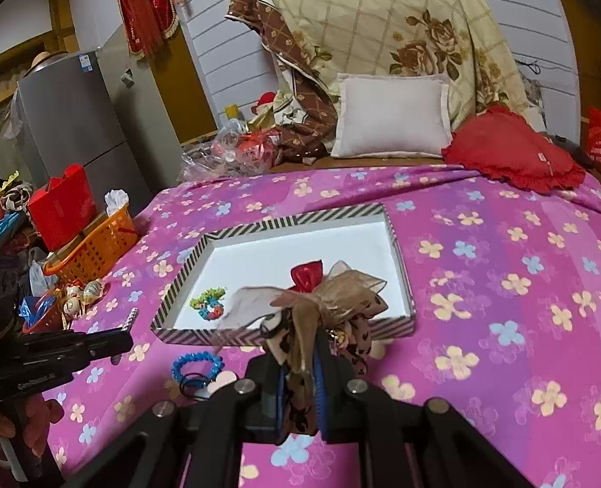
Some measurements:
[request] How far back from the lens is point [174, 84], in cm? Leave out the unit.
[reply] 116.5
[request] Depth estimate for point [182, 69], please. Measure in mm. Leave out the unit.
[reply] 1095
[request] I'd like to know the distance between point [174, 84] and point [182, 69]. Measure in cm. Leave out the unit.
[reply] 11.1
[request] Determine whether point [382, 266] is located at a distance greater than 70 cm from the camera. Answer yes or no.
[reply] no
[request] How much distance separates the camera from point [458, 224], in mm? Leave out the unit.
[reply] 373
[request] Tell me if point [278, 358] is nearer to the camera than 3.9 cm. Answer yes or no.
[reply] no
